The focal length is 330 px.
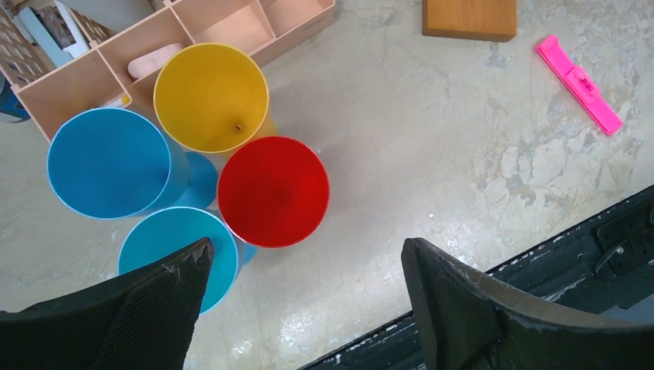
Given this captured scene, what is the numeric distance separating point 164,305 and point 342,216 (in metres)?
0.316

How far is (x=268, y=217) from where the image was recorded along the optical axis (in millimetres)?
310

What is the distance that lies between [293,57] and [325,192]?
240 millimetres

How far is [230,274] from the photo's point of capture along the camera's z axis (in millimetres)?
247

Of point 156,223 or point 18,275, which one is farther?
point 18,275

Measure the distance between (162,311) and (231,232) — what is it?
138 mm

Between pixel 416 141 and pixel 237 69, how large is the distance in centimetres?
24.5

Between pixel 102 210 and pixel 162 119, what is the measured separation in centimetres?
8.4

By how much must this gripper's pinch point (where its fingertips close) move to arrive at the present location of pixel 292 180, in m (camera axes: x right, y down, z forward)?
(-0.030, -0.032, 0.175)

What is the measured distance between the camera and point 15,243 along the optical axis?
37.9cm

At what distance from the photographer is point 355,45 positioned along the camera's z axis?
0.427 metres

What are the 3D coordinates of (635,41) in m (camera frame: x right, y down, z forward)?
(0.427, -0.207, 0.463)

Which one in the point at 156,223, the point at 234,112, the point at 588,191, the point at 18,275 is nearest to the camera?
the point at 156,223

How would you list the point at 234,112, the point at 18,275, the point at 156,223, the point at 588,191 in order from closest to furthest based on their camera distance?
the point at 156,223, the point at 234,112, the point at 18,275, the point at 588,191

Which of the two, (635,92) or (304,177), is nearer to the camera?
(304,177)

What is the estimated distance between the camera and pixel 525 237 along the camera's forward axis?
0.435 m

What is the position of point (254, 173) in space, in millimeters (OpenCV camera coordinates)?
(-67, -13, 290)

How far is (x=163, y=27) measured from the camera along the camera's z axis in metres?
0.336

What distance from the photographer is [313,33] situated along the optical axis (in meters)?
0.417

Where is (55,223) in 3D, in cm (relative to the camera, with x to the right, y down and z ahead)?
(-32.4, 4.2, 38.3)

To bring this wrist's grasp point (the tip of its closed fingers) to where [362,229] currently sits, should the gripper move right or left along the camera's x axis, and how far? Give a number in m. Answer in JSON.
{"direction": "right", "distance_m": 0.046}

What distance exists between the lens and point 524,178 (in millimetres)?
439

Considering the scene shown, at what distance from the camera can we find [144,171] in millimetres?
321

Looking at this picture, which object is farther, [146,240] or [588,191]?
[588,191]

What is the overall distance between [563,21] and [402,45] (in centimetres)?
23.5

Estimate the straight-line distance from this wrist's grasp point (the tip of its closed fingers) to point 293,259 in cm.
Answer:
26.8

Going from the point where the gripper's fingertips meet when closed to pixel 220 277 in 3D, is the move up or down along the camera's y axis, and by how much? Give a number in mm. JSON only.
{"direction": "down", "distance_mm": 44}
